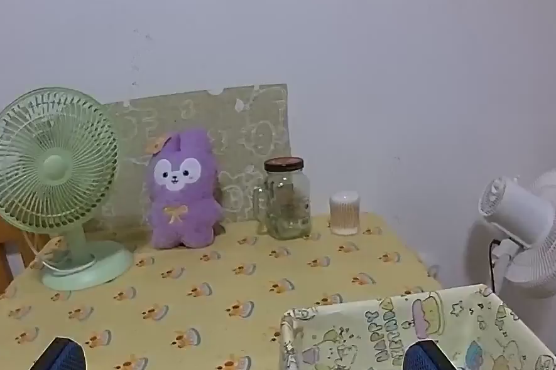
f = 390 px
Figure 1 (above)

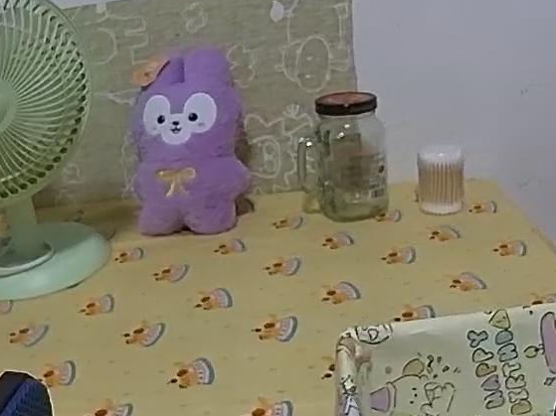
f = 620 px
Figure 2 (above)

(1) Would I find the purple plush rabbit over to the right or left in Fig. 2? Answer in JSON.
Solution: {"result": "left"}
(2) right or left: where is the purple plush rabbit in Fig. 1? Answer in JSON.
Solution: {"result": "left"}
